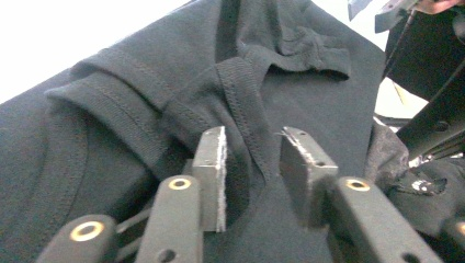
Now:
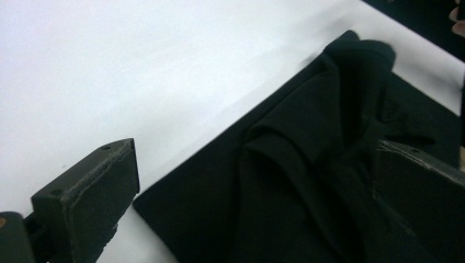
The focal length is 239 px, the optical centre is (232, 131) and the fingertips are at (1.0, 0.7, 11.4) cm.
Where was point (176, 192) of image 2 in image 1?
out of view
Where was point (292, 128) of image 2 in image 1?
[128, 63]
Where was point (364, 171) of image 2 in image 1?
[222, 110]
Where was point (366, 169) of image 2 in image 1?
[226, 108]
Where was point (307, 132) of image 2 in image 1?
[154, 67]
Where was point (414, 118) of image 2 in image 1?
[321, 48]
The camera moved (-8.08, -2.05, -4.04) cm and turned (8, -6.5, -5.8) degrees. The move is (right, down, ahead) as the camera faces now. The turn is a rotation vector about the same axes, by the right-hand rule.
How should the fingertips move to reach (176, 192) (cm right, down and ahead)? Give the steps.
Same point in image 1: out of view, so can't triangulate
Depth by eye ~ 15.3 cm
Right of the camera = (x - centre x) * depth / focal length = (176 - 232) * 15.3 / 239 = -3.6 cm
Down from the camera = (y - centre y) * depth / focal length = (192 - 131) * 15.3 / 239 = 3.9 cm
From the fingertips = (right, down, depth) - fingertips = (-3.6, 3.9, 15.3) - (1.0, 0.7, 11.4) = (-4.6, 3.2, 3.9) cm
Between the fingers? no
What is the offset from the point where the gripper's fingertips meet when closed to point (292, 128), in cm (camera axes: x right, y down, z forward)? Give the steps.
Same point in image 1: (128, 63)
Lens distortion: small
Corrected for the turn = (128, 63) rotated by (-8, 6.5, 5.8) degrees = (167, 92)
Disparity in x = 167 - 292 = -125 px
Pixels from centre = 167 - 232 = -65 px
Depth = (focal length * move right - pixels from centre * move ahead) / disparity = (239 * (-8.08) - (-65) * (-4.04)) / (-125) = (-1931.12 - 262.6) / (-125) = -2193.72 / (-125) = 17.5 cm
Right of the camera = (x - centre x) * depth / focal length = (292 - 232) * 17.5 / 239 = 4.4 cm
Down from the camera = (y - centre y) * depth / focal length = (128 - 131) * 17.5 / 239 = -0.2 cm
From the fingertips = (right, down, depth) - fingertips = (4.4, -0.2, 17.5) - (1.0, 0.7, 11.4) = (3.4, -0.9, 6.1) cm
Between the fingers? no
